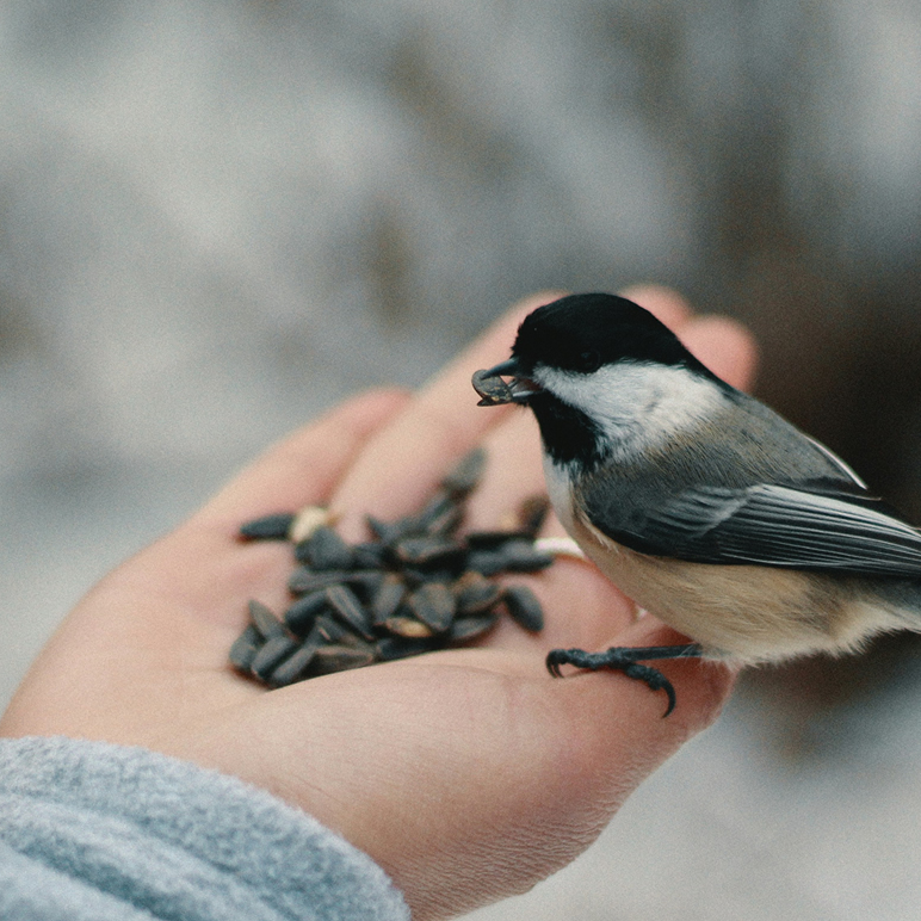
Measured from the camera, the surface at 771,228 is 286 millimetres away.
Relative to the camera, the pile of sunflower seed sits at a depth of 220 millimetres.
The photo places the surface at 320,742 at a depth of 164 millimetres.
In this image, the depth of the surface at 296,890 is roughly 151 millimetres.
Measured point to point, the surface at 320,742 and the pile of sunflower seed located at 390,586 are 58 millimetres apart.
